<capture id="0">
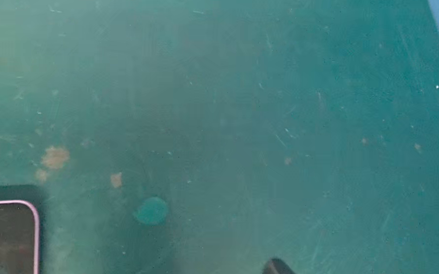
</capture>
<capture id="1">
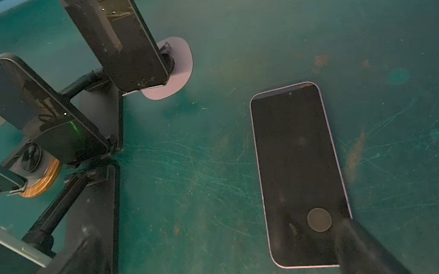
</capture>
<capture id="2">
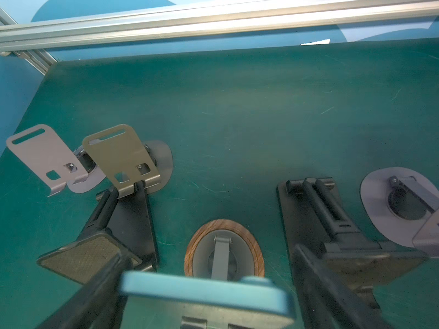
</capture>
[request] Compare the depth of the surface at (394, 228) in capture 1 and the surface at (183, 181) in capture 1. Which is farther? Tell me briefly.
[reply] Farther: the surface at (183, 181) in capture 1
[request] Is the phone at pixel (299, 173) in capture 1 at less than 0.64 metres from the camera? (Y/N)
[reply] Y.
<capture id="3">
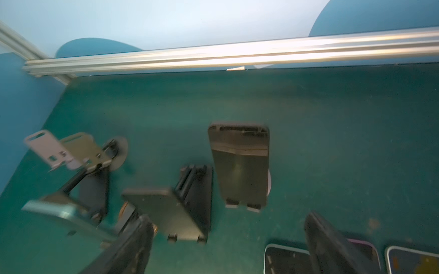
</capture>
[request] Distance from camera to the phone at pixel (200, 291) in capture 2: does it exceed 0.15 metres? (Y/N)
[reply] N.
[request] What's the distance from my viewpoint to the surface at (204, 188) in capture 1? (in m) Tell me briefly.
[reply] Somewhere near 0.298 metres.
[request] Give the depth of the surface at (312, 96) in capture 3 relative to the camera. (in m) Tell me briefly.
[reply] The camera is 0.346 metres from the surface at (312, 96) in capture 3.
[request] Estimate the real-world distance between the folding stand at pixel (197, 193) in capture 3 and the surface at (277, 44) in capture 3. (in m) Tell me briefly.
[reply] About 0.305 metres.
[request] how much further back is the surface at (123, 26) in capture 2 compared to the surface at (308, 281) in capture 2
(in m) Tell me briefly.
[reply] That's about 0.190 metres.
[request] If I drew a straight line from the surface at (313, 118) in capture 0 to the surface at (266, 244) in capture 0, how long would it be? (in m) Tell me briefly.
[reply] I'd say 0.087 metres.
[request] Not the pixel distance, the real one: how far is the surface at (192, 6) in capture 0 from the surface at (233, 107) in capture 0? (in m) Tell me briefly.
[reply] Approximately 0.077 metres.
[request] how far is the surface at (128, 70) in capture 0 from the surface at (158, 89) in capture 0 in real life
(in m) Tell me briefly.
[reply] My estimate is 0.024 metres.
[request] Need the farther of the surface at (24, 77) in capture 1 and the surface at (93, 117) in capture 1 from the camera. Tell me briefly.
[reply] The surface at (93, 117) in capture 1 lies farther out.
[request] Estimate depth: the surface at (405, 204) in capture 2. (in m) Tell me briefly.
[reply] Roughly 0.222 metres.
